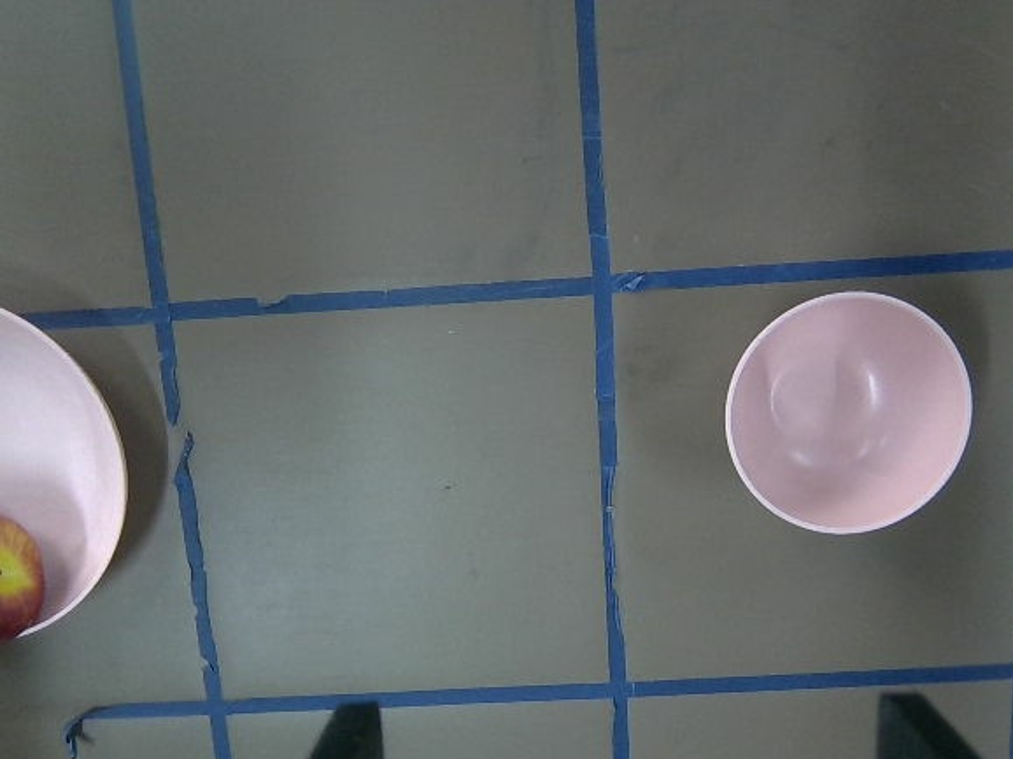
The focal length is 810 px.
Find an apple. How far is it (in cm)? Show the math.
Position in the image: (21, 565)
Endpoints: (22, 530), (22, 631)
Span in pixels = 631 - 530 = 101 px
Physical span ~ 5.8 cm
Distance from the camera = focal length * physical span / span in pixels = 810 * 5.8 / 101 = 46.5 cm
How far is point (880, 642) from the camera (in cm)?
47.9
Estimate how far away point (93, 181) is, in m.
0.437
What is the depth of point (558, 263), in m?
0.443
